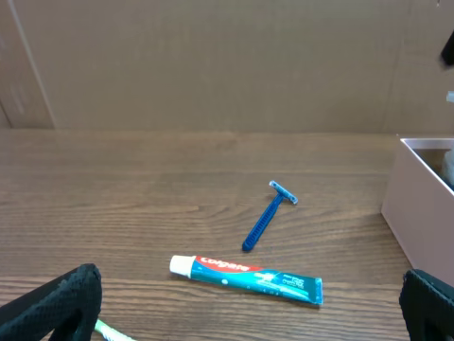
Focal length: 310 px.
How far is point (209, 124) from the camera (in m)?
0.613
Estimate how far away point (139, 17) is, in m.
0.515
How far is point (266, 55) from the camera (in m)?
0.541
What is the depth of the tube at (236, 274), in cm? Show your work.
Physical size: about 14.4 cm
Edges: (170, 261), (321, 292)
Size in pixels = sqrt((321 - 170)^2 + (292 - 261)^2) = 154 px
Depth = focal length * physical size / size in pixels = 310 * 14.4 / 154 = 29.0 cm
